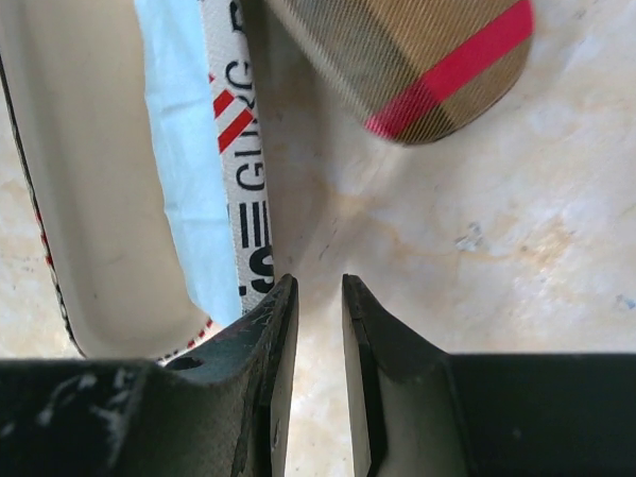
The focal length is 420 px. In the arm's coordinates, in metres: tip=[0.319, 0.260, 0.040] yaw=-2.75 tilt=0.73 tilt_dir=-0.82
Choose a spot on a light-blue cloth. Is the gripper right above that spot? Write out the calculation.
Light-blue cloth: pixel (168, 9)
Going straight down, the gripper lands at: (342, 261)
Gap right in the image ≈ -0.053 m
Gap up in the image ≈ 0.093 m
Image right, in the arm's axes = (cos(yaw), sin(yaw)) = (cos(-2.75), sin(-2.75)) = (-0.924, -0.382)
Image up, in the arm's axes = (-sin(yaw), cos(yaw)) = (0.382, -0.924)
Move = gap right × image right + gap up × image up = -0.053 × (-0.924, -0.382) + 0.093 × (0.382, -0.924) = (0.084, -0.066) m
Goal = tip + move = (0.319, 0.260) + (0.084, -0.066) = (0.403, 0.194) m
Distance to move = √(0.084² + (-0.066)²) = 0.107 m
Lined up (within 0.02 m)? 0.107 ≥ 0.02, so no
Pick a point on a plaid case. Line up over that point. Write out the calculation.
Plaid case: pixel (420, 47)
Going straight down, the gripper lands at: (342, 261)
Gap right in the image ≈ 0.032 m
Gap up in the image ≈ 0.074 m
Image right, in the arm's axes = (cos(yaw), sin(yaw)) = (cos(-2.75), sin(-2.75)) = (-0.924, -0.382)
Image up, in the arm's axes = (-sin(yaw), cos(yaw)) = (0.382, -0.924)
Move = gap right × image right + gap up × image up = 0.032 × (-0.924, -0.382) + 0.074 × (0.382, -0.924) = (-0.001, -0.081) m
Goal = tip + move = (0.319, 0.260) + (-0.001, -0.081) = (0.318, 0.179) m
Distance to move = √((-0.001)² + (-0.081)²) = 0.081 m
Already lined up (within 0.02 m)? 0.081 ≥ 0.02, so no
